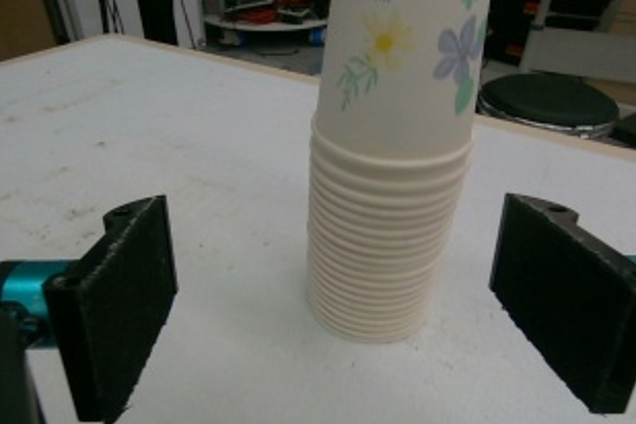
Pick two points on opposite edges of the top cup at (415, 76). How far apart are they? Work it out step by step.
True size ≈ 6.0 cm
Endpoints: (324, 65), (479, 85)
Size in the image = √((479 - 324)² + (85 - 65)²) = 156 px
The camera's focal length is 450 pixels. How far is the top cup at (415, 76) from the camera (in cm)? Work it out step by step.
Distance = focal length × true size / size in the image = 450 × 6.0 / 156 = 17.3 cm
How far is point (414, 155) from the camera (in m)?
0.174
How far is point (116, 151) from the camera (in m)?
0.412
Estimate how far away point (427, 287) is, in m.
0.230
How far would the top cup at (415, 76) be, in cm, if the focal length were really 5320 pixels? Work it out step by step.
Distance = focal length × true size / size in the image = 5320 × 6.0 / 156 = 204.6 cm
